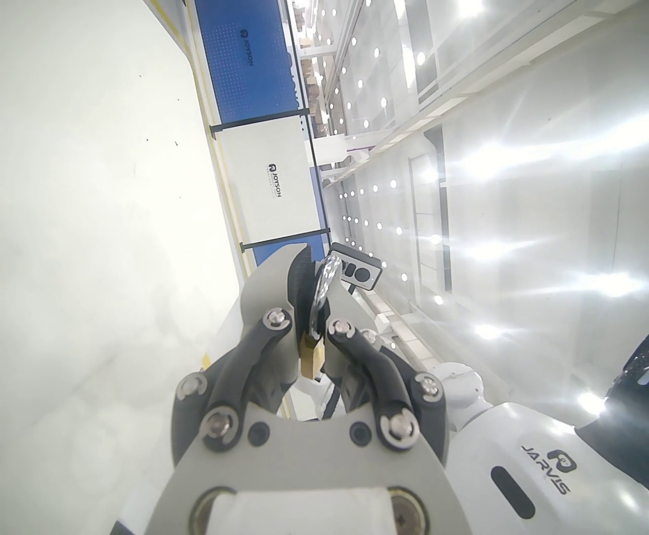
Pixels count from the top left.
closer to camera (the spot at (379,472) vs the silver shackle at (324,278)): the spot at (379,472)
farther from camera (the spot at (535,145) vs the spot at (492,251)): the spot at (492,251)
distance camera to the spot at (235,189): 2.66 m
estimated depth of the spot at (461,96): 3.40 m
